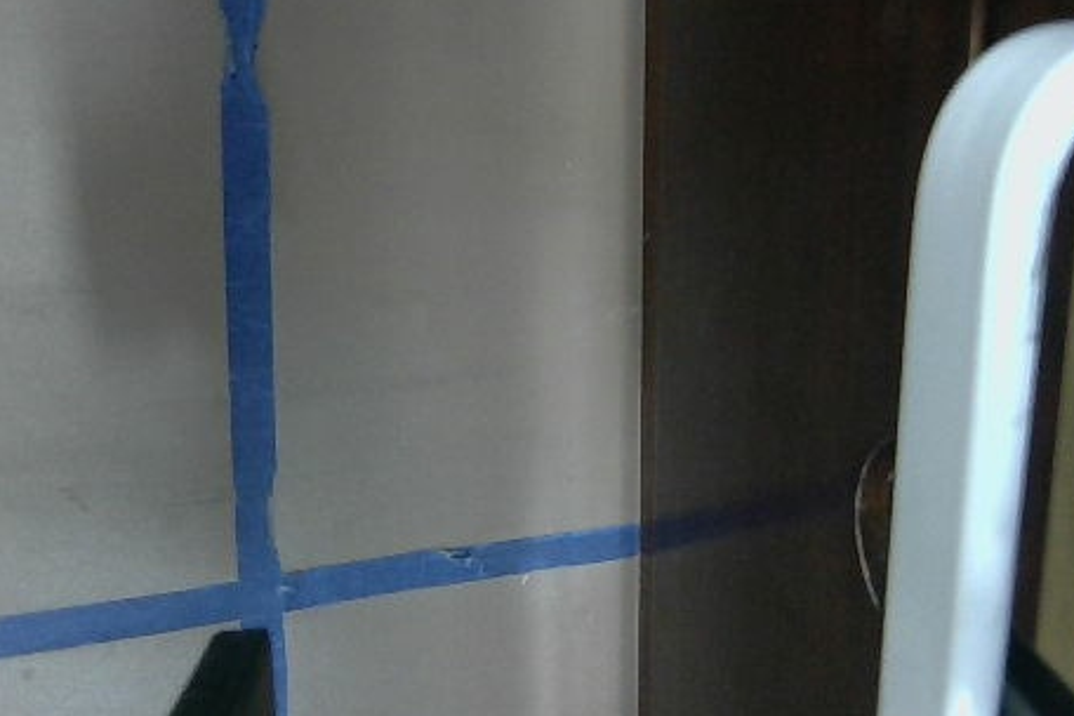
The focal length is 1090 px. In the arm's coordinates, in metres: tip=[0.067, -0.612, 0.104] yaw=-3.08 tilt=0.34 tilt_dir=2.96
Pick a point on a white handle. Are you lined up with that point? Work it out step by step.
White handle: at (1011, 123)
Where the gripper would land: (414, 407)
Gap right in the picture ≈ 0.036 m
Gap up in the picture ≈ 0.077 m
Picture right, in the arm's axes = (cos(yaw), sin(yaw)) = (cos(-3.08), sin(-3.08)) = (-0.998, -0.062)
Picture up, in the arm's axes = (-sin(yaw), cos(yaw)) = (0.062, -0.998)
Move = gap right · picture right + gap up · picture up = 0.036 · (-0.998, -0.062) + 0.077 · (0.062, -0.998) = (-0.031, -0.079) m
Goal = tip + move = (0.067, -0.612) + (-0.031, -0.079) = (0.036, -0.691) m
Distance to move = √((-0.031)² + (-0.079)²) = 0.085 m
Lined up (within 0.02 m)? 0.085 ≥ 0.02, so no
